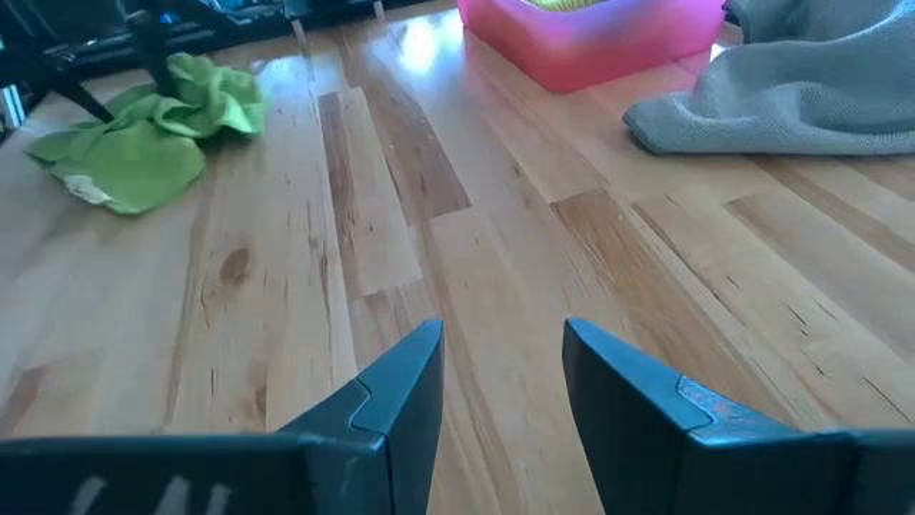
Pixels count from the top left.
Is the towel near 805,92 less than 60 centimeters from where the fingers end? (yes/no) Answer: Yes
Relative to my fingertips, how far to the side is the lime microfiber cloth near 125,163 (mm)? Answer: Left: 272 millimeters
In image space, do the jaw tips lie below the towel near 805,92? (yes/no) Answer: Yes
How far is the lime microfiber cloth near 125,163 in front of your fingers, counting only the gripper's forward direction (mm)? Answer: 262 millimeters
